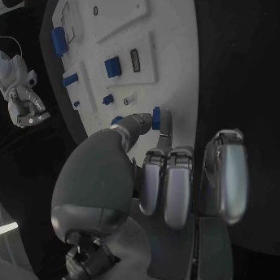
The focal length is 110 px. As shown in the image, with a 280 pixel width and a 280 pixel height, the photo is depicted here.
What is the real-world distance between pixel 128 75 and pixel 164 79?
0.169ft

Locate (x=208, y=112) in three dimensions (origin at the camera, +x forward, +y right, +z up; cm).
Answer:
(11.6, 8.4, 2.6)

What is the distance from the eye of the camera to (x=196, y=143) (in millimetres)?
146

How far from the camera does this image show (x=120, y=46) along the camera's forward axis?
129 mm

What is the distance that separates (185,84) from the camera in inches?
4.49

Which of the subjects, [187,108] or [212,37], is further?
[187,108]

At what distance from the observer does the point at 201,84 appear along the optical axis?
0.107 metres

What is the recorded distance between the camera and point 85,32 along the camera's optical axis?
6.29 inches

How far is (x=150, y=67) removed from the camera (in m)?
0.121

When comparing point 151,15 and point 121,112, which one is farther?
point 121,112

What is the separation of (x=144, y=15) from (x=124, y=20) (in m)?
0.031

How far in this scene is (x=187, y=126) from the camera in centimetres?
13.8

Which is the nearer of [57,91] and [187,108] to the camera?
[187,108]

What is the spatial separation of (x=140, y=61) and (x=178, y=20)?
0.061 meters

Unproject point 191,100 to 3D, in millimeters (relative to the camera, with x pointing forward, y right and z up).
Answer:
(119, 61, 37)

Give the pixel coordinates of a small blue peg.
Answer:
[157,118]

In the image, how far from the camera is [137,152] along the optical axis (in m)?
0.234

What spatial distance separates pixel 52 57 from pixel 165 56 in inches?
20.19
